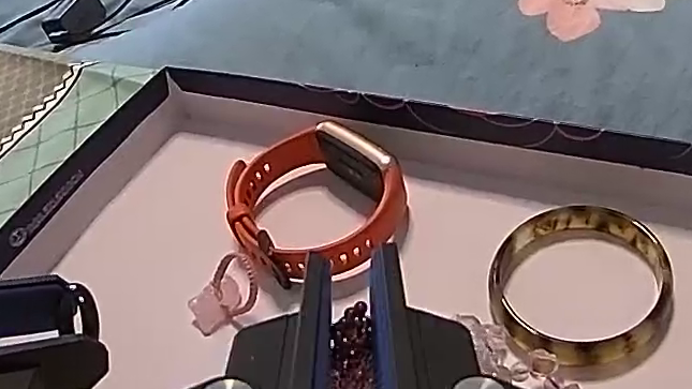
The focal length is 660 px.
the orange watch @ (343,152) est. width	64 mm
